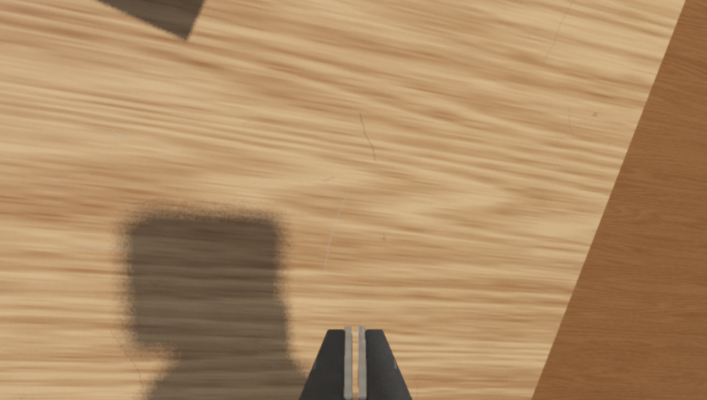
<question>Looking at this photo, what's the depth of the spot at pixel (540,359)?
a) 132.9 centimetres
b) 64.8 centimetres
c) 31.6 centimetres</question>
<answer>c) 31.6 centimetres</answer>
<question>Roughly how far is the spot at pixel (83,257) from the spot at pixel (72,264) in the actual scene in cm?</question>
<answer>0.4 centimetres</answer>
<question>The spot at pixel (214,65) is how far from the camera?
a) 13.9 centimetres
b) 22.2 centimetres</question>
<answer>b) 22.2 centimetres</answer>
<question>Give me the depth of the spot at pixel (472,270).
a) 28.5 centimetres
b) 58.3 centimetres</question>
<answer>a) 28.5 centimetres</answer>
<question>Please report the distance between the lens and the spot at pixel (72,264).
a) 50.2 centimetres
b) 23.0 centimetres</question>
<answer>b) 23.0 centimetres</answer>
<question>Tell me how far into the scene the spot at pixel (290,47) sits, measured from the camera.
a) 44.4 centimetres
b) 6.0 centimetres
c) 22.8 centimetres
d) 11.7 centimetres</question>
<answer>c) 22.8 centimetres</answer>
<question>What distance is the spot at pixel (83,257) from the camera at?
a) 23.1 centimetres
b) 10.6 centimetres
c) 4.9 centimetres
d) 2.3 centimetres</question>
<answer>a) 23.1 centimetres</answer>
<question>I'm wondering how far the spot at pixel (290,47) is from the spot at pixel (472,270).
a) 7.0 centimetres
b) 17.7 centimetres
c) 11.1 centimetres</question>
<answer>c) 11.1 centimetres</answer>
